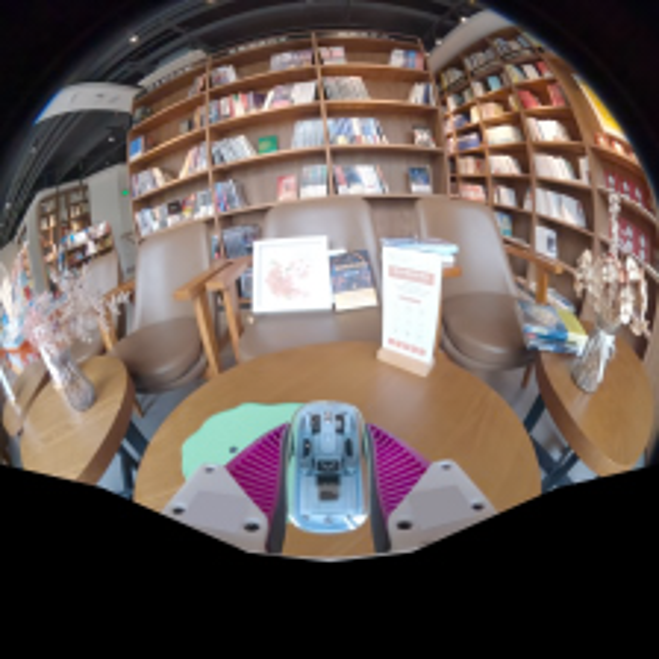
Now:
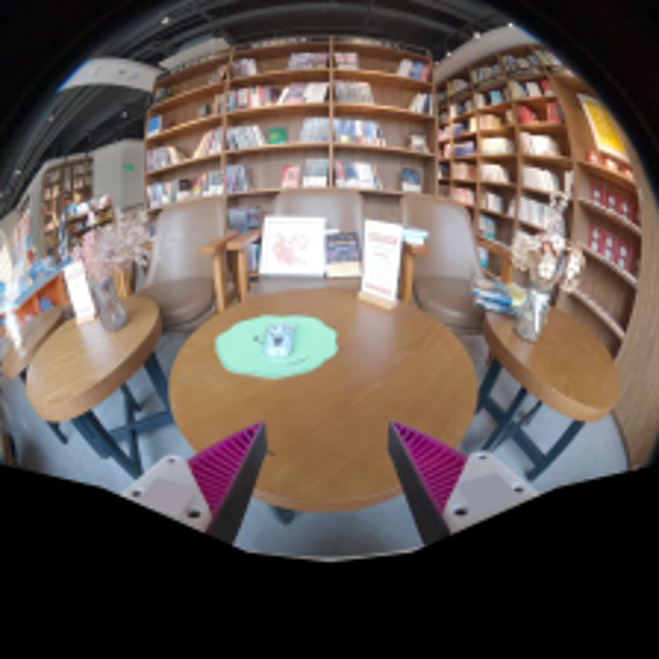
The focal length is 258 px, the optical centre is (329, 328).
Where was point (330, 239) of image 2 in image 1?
[336, 262]
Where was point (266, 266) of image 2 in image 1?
[259, 302]
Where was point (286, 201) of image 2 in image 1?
[279, 219]
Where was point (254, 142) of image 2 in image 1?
[242, 154]
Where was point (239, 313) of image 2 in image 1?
[214, 398]
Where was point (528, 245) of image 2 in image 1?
[602, 274]
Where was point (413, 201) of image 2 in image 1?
[430, 206]
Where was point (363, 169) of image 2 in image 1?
[366, 172]
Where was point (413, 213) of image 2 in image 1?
[432, 220]
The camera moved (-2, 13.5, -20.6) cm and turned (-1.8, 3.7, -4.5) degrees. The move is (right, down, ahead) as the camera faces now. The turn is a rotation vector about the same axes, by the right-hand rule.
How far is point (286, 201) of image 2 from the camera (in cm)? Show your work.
Match in image 1: (279, 219)
Lens distortion: too large to triangulate
Depth ≈ 118.6 cm
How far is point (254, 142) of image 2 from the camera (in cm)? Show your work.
Match in image 1: (242, 154)
Lens distortion: too large to triangulate
Depth ≈ 162.6 cm
